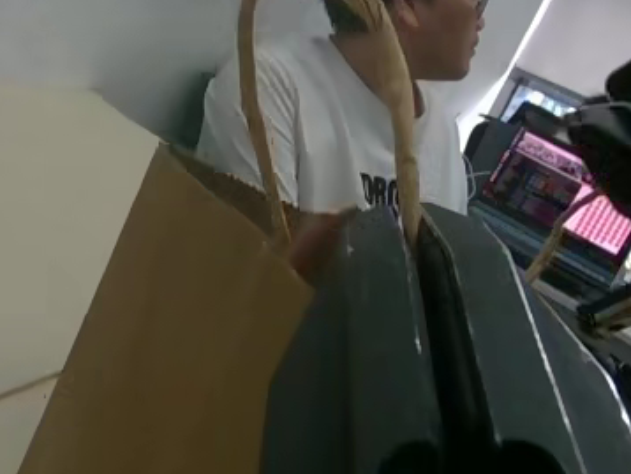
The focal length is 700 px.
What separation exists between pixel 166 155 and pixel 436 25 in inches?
33.70

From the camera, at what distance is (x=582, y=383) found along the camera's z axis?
6.4cm

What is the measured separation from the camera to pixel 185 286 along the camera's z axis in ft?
0.548

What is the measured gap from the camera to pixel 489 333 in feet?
0.215

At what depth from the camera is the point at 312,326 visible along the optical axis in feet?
0.234

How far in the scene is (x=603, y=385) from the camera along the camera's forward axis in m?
0.065

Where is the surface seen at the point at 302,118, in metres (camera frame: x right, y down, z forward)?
(-0.020, -0.173, 1.015)

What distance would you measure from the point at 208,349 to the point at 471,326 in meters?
0.100

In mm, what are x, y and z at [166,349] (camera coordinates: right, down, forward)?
(-36, 27, 172)

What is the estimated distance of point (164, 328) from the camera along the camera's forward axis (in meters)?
0.174

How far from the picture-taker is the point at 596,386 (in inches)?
2.54

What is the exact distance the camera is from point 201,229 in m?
0.163

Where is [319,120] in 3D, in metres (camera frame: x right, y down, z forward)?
(0.006, -0.172, 1.024)

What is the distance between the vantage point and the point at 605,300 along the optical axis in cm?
24.3
